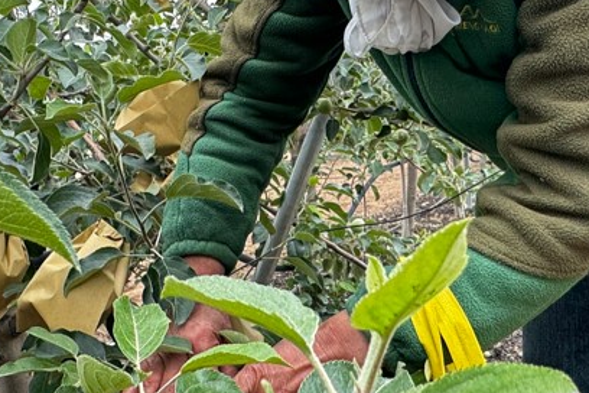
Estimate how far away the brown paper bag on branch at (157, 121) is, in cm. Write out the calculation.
Edges: (194, 81), (160, 156)
Physical span ≈ 13.6 cm
Span in pixels = √((194 − 160)² + (156 − 81)²) = 82 px
Focal length ≈ 770 px
Depth = focal length × physical span / span in pixels = 770 × 13.6 / 82 = 127.7 cm
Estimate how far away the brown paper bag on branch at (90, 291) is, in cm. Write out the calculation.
Edges: (100, 221), (25, 330)
Physical span ≈ 16.9 cm
Span in pixels = √((100 − 25)² + (330 − 221)²) = 132 px
Depth = focal length × physical span / span in pixels = 770 × 16.9 / 132 = 98.6 cm
